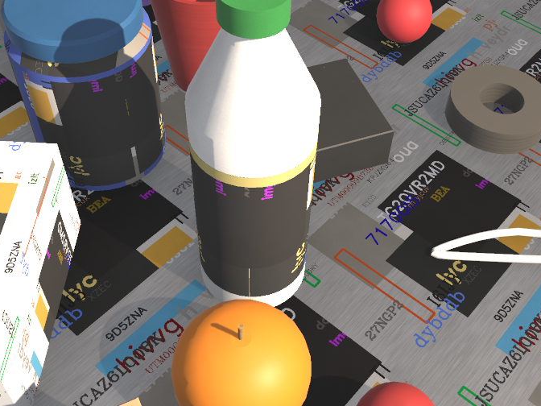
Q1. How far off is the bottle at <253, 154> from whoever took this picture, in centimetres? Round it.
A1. The bottle at <253, 154> sits about 31 centimetres away.

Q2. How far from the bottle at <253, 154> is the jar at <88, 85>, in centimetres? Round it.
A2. roughly 13 centimetres

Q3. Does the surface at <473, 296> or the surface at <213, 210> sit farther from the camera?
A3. The surface at <473, 296> is farther.

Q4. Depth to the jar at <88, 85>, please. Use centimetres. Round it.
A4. 39 centimetres from the camera.

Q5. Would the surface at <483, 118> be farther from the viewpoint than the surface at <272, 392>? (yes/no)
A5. yes

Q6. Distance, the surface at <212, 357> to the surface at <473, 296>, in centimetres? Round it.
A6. It's about 17 centimetres.

